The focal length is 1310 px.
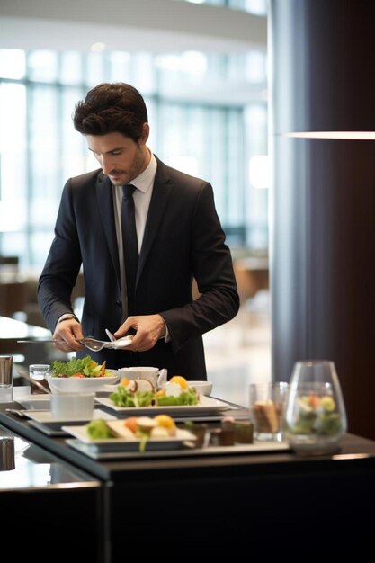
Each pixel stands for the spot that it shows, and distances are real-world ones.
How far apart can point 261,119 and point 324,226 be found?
20.3 metres

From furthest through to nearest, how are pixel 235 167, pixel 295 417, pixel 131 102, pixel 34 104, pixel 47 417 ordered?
pixel 235 167 → pixel 34 104 → pixel 131 102 → pixel 47 417 → pixel 295 417

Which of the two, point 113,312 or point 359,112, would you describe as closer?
point 113,312

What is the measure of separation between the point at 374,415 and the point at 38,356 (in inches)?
80.3

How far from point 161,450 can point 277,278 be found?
13.2 ft

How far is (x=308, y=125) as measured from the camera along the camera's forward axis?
610 cm

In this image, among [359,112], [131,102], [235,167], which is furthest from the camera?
[235,167]

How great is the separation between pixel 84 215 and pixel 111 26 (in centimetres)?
876

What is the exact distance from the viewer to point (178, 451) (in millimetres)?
2453

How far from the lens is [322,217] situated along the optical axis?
613cm

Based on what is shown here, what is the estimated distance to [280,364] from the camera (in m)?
6.53

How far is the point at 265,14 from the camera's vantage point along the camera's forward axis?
1394 cm

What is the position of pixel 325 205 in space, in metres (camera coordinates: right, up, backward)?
(0.64, 0.35, -6.11)

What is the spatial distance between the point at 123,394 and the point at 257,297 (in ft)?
69.4

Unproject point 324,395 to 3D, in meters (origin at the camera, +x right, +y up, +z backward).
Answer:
(0.25, -0.21, -2.44)

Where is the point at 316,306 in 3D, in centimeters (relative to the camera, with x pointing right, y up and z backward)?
(61, -12, -618)

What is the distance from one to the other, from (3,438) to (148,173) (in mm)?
1594

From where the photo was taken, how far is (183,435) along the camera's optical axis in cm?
251

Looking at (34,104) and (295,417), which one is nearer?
(295,417)

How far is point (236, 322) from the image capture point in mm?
21290

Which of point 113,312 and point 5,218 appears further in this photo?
point 5,218

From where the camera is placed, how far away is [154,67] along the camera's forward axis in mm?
22164

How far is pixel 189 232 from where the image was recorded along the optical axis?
4.46 metres
